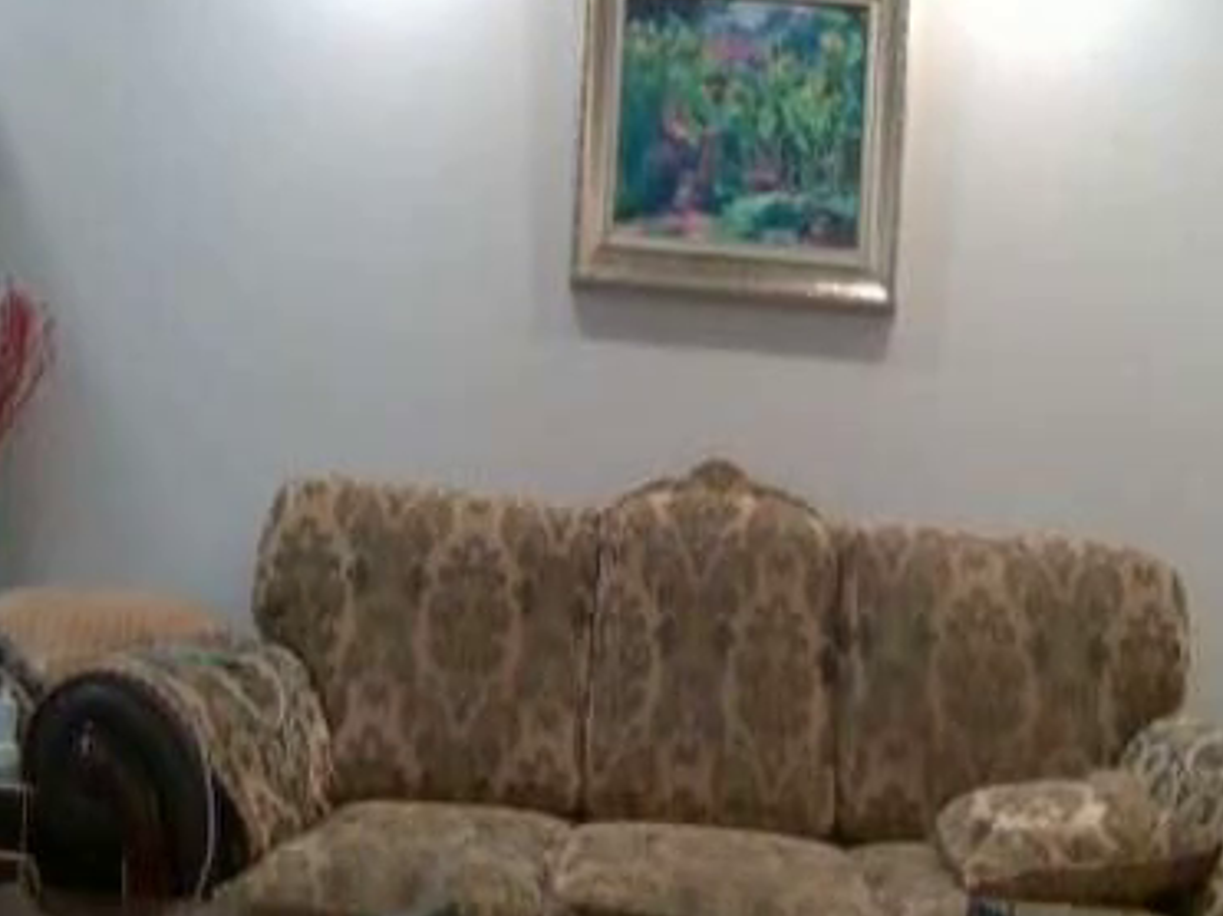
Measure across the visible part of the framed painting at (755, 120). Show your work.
True span ≈ 78.4 cm
Opposite edges: (581, 112), (901, 127)
Apparent span = √((901 - 581)² + (127 - 112)²) = 320 px
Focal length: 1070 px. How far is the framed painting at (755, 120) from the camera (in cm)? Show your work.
Distance from the camera = focal length · true span / apparent span = 1070 · 78.4 / 320 = 262.1 cm
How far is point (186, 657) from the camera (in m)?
1.898
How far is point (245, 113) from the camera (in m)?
2.641
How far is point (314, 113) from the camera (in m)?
2.641
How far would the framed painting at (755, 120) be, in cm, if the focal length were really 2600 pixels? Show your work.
Distance from the camera = focal length · true span / apparent span = 2600 · 78.4 / 320 = 637.0 cm
